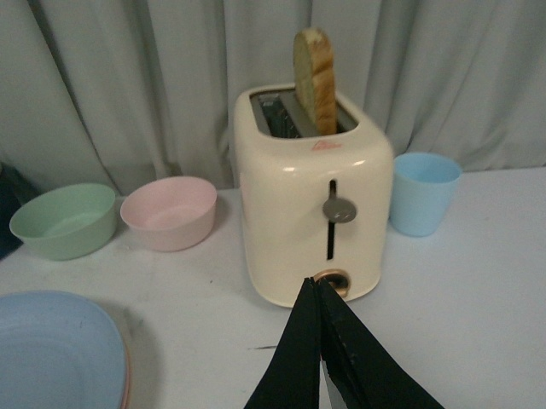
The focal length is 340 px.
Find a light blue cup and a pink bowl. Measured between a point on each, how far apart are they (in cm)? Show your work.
Light blue cup: pixel (415, 202), depth ≈ 38.5 cm
Pink bowl: pixel (169, 213), depth ≈ 47.2 cm
Difference across the image ≈ 30.7 cm
Depth difference = 47.2 - 38.5 = 8.7 cm
Distance = sqrt(difference across the image^2 + depth difference^2) = sqrt(30.7^2 + 8.7^2) = 31.9 cm
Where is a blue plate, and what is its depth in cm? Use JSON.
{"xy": [63, 360], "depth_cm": 29.2}
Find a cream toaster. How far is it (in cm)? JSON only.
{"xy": [316, 192], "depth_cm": 24.9}
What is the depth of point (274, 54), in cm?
39.5
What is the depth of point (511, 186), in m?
0.515
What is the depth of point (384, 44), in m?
0.406
